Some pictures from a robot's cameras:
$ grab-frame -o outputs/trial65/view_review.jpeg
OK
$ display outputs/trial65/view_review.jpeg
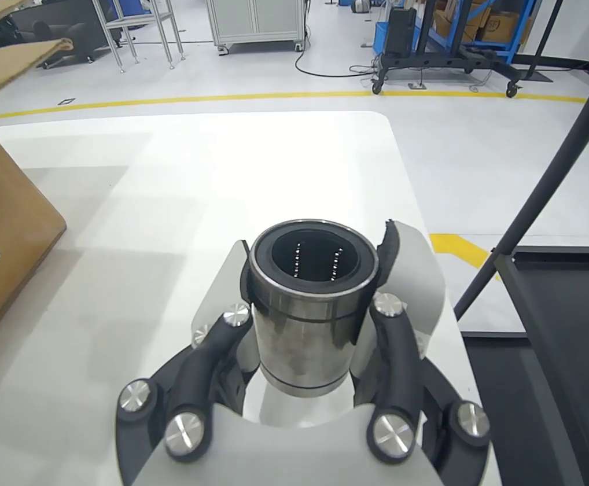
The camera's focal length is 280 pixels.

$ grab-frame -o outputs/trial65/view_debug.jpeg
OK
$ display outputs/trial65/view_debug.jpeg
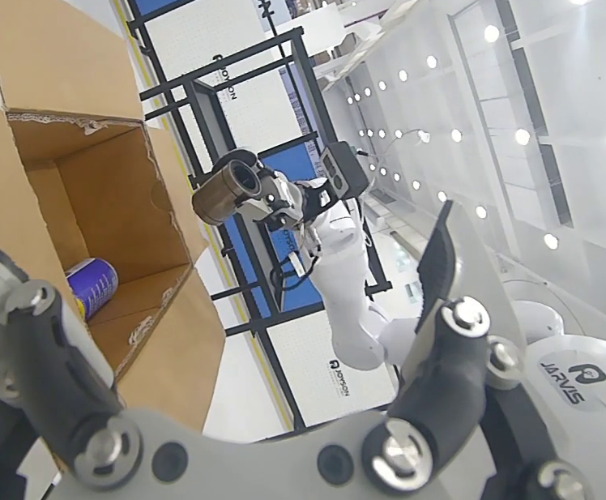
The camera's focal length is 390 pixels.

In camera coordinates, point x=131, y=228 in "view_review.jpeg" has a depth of twenty-seven centimetres.
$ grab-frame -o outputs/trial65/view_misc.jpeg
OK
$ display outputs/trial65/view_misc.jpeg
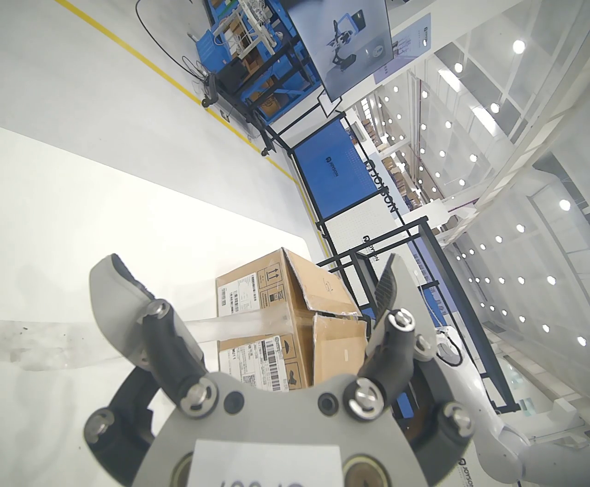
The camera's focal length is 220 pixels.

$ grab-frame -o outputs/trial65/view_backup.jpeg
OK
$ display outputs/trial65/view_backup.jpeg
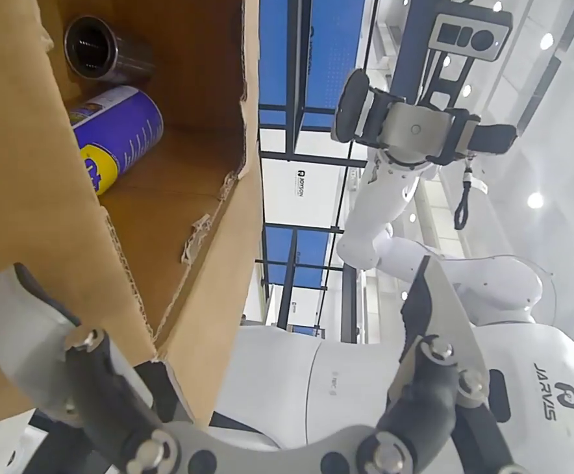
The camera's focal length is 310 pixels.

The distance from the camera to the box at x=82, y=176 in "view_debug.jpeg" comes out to fifty-four centimetres.
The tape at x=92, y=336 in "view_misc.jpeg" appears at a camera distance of twenty-four centimetres.
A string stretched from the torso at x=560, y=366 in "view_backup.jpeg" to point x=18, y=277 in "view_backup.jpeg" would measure fifty-seven centimetres.
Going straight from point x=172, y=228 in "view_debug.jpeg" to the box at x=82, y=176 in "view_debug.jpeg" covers sixteen centimetres.
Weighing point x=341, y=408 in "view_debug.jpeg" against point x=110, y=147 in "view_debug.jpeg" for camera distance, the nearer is point x=110, y=147 in "view_debug.jpeg".
